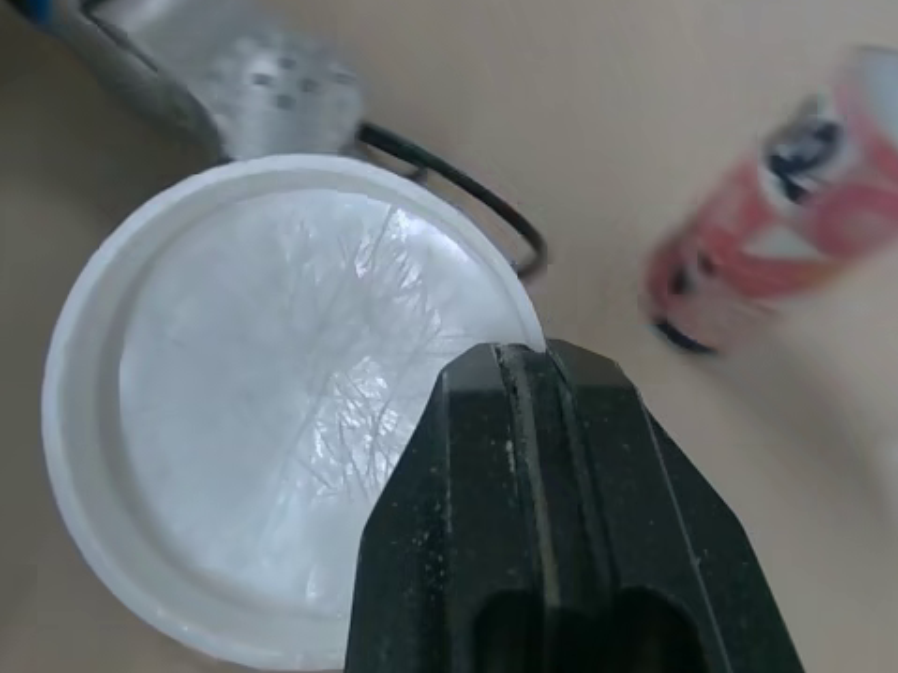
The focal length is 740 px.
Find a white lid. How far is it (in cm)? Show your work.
Location: (255, 340)
Endpoints: (125, 602), (398, 176)
Size in the image = sqrt((398 - 125)^2 + (602 - 176)^2) = 506 px
Physical size: about 7.0 cm
Distance = focal length * physical size / size in the image = 740 * 7.0 / 506 = 10.2 cm
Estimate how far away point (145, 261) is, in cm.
10.5
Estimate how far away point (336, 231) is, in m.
0.110
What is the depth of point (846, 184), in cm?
26.2
